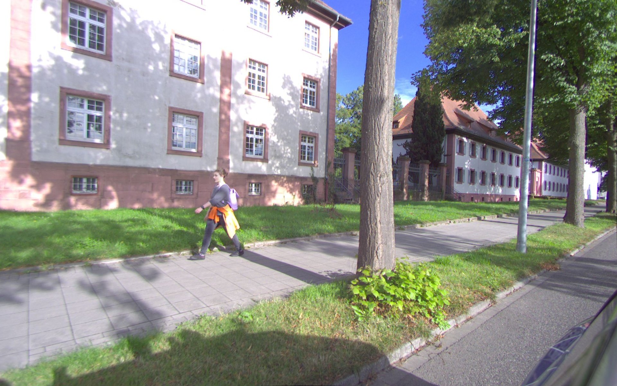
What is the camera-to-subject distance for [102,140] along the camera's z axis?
12.5 meters

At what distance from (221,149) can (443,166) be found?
23284 mm

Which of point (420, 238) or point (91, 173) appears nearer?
point (420, 238)

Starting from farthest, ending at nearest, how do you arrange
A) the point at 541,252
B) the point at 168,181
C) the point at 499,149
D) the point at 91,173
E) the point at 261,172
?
1. the point at 499,149
2. the point at 261,172
3. the point at 168,181
4. the point at 91,173
5. the point at 541,252

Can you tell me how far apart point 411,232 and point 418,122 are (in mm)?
23288

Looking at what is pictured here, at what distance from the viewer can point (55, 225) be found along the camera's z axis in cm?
672

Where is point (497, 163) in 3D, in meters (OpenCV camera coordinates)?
(24.13, -3.14, 39.92)

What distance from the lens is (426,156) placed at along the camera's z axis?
1209 inches

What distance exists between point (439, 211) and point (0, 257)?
15142 millimetres

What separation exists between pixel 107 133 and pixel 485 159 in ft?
126

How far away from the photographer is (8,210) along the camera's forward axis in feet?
31.0

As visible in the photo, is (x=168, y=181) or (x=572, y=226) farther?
(x=168, y=181)

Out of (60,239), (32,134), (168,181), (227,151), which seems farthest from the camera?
(227,151)

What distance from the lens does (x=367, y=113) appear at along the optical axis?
3.85 meters

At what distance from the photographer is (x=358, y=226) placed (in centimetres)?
950

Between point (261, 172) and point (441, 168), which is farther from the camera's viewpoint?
point (441, 168)

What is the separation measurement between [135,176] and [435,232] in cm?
1161

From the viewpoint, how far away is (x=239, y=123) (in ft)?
53.3

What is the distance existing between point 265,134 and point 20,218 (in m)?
11.6

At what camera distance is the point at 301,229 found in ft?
25.9

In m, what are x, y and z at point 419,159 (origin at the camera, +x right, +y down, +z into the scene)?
(11.04, -2.75, 30.49)

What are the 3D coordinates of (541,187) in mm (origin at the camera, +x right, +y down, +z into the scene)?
(40677, -375, 54668)

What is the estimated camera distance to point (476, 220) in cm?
1341
